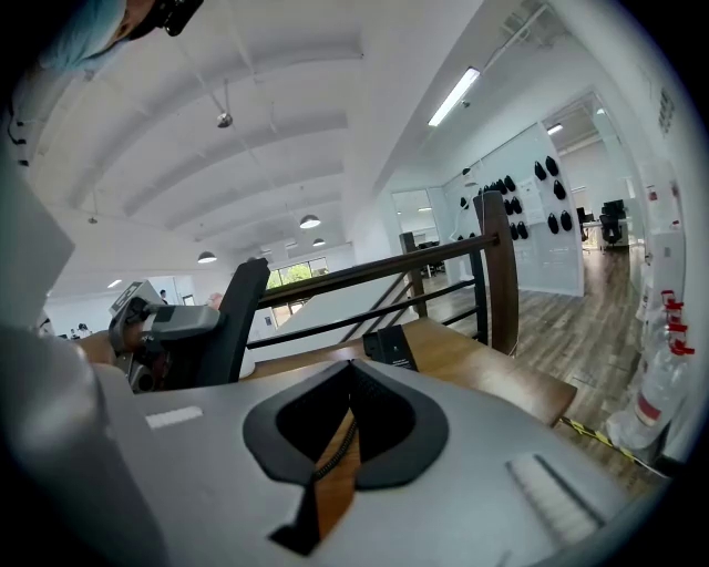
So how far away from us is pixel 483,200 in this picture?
889mm
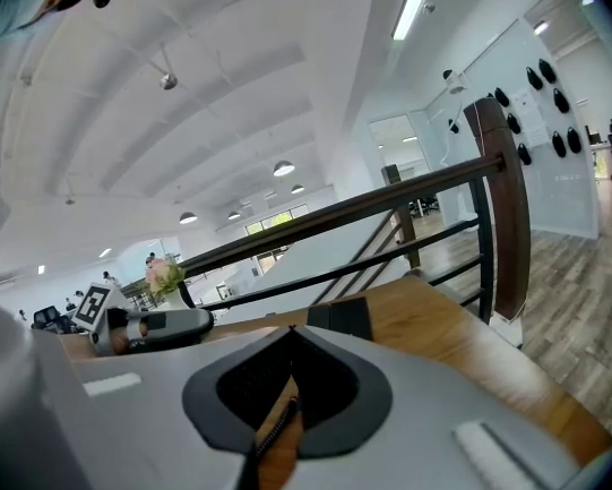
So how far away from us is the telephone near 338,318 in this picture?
305mm
